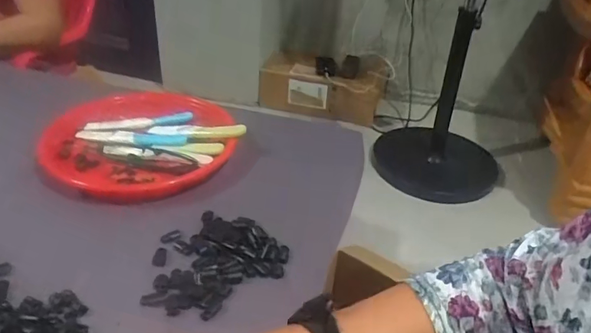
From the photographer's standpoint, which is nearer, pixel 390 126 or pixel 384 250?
pixel 384 250

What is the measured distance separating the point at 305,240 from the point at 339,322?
21.75 inches

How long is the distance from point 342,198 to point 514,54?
5.244ft

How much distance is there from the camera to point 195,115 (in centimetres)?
74.3

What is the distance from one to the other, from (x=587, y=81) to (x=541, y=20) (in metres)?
0.402

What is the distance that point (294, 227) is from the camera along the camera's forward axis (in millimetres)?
861

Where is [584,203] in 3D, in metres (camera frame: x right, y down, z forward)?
(0.911, 0.116, 1.473)

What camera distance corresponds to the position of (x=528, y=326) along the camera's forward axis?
33.2 centimetres

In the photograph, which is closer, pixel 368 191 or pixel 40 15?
pixel 40 15

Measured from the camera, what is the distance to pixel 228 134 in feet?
2.197

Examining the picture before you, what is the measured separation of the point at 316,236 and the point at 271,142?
224 mm

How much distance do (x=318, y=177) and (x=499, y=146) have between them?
1.568 metres

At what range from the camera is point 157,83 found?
216.7 centimetres

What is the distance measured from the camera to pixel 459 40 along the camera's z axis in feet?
5.037

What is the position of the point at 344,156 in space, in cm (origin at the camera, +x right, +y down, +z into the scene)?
(8.1, -1.7, 76.6)

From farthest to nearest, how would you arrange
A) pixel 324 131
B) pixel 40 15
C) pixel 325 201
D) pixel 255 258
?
pixel 40 15 > pixel 325 201 > pixel 324 131 > pixel 255 258

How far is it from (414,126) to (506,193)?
472 mm

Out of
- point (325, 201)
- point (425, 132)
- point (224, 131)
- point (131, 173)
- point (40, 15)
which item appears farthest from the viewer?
point (425, 132)

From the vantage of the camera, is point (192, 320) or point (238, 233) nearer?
point (192, 320)

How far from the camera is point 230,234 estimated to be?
1.683 feet

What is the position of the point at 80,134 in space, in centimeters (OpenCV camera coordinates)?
(-31.5, -4.7, 68.4)

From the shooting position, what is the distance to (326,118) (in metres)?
2.119

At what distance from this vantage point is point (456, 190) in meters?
1.610
